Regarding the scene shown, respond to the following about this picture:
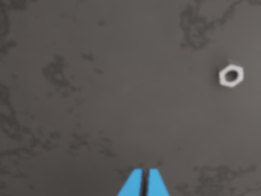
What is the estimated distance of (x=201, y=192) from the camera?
0.278 meters

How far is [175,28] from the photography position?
165 millimetres

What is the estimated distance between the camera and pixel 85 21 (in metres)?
0.164

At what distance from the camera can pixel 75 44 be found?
0.571ft

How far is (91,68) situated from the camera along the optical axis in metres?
0.185

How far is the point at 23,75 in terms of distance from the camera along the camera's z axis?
190 mm

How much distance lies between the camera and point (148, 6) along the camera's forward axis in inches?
6.19

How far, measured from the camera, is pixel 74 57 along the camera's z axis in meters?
0.180
